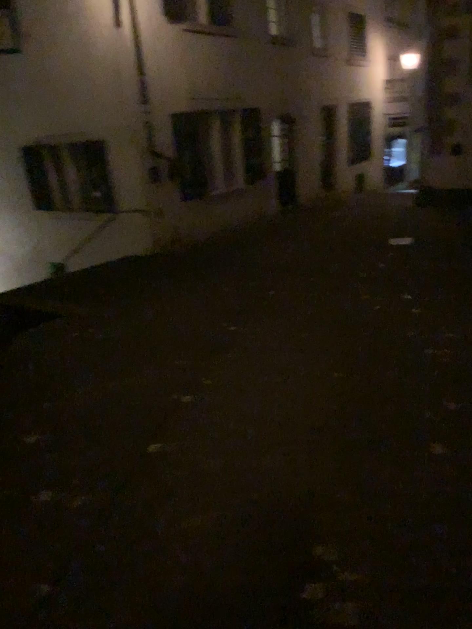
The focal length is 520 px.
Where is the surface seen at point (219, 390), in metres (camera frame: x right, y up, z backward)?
(-0.13, -0.65, -4.09)

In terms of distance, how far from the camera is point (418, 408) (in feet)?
11.0

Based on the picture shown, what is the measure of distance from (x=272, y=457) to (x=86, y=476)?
3.52 feet

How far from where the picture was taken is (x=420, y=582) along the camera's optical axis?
6.40ft

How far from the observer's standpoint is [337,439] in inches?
122

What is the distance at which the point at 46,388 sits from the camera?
171 inches

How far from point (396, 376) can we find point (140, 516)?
7.21 feet

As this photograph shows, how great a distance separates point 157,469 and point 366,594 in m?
1.43

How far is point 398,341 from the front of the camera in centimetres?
462

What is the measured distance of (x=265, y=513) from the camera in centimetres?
247

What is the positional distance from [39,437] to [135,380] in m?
1.08

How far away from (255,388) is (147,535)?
1786 millimetres

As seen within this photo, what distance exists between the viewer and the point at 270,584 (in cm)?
202

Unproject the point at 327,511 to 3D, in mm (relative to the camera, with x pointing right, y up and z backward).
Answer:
(430, -951, -2434)

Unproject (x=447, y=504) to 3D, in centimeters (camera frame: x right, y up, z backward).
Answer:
(96, -89, -236)

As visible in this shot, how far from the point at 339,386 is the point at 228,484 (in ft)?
4.64

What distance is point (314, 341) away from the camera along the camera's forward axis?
4.93 metres

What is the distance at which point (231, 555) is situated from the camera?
2209 millimetres
